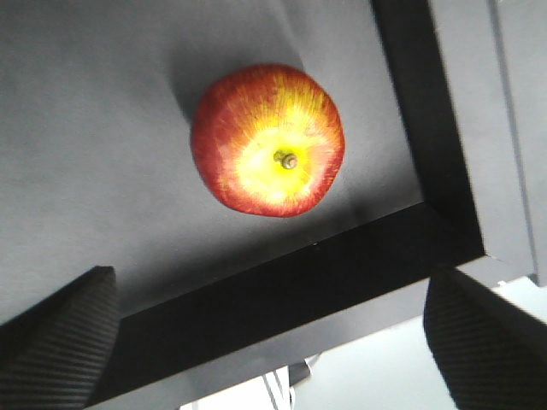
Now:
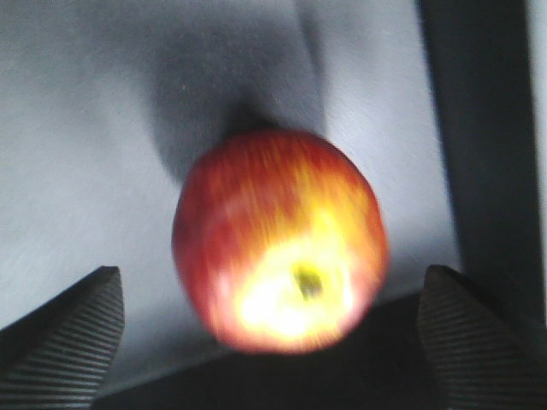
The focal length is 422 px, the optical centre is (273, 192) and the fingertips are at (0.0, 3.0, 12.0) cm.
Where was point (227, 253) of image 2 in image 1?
[229, 133]
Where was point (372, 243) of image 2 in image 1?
[331, 129]
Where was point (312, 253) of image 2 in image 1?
[288, 132]
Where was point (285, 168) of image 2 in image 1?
[267, 77]
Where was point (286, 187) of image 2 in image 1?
[268, 88]
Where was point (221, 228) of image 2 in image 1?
[225, 117]
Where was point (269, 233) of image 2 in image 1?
[257, 117]
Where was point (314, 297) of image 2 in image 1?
[292, 167]
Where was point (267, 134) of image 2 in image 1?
[256, 65]
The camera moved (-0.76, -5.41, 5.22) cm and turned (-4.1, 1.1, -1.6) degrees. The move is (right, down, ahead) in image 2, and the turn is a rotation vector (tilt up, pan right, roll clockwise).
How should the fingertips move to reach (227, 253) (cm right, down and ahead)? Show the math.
In image 1: (229, 133)
Lens distortion: small
Corrected for the turn = (229, 133) rotated by (4.1, -1.1, 1.6) degrees = (222, 100)
Shift in y = 100 - 253 = -153 px
Pixels from centre = 100 - 192 = -92 px
Depth = (focal length * move down - pixels from centre * move ahead) / shift = (422 * (-5.41) - (-92) * 5.22) / (-153) = (-2283.02 - (-480.24)) / (-153) = -1802.78 / (-153) = 11.8 cm
Right of the camera = (x - centre x) * depth / focal length = (227 - 273) * 11.8 / 422 = -1.3 cm
Down from the camera = (y - centre y) * depth / focal length = (253 - 192) * 11.8 / 422 = 1.7 cm
Offset = (right, down, depth) - fingertips = (-1.3, 1.7, 11.8) - (0.0, 3.0, 12.0) = (-1.3, -1.3, -0.2) cm
If I closed now, would that point be between the fingertips? maybe
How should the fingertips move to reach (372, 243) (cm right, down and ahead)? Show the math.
In image 1: (331, 129)
Lens distortion: small
Corrected for the turn = (331, 129) rotated by (4.1, -1.1, 1.6) degrees = (326, 100)
Shift in y = 100 - 243 = -143 px
Pixels from centre = 100 - 192 = -92 px
Depth = (focal length * move down - pixels from centre * move ahead) / shift = (422 * (-5.41) - (-92) * 5.22) / (-143) = (-2283.02 - (-480.24)) / (-143) = -1802.78 / (-143) = 12.6 cm
Right of the camera = (x - centre x) * depth / focal length = (372 - 273) * 12.6 / 422 = 3.0 cm
Down from the camera = (y - centre y) * depth / focal length = (243 - 192) * 12.6 / 422 = 1.5 cm
Offset = (right, down, depth) - fingertips = (3.0, 1.5, 12.6) - (0.0, 3.0, 12.0) = (3.0, -1.5, 0.6) cm
If I closed now, would that point be between the fingertips? maybe
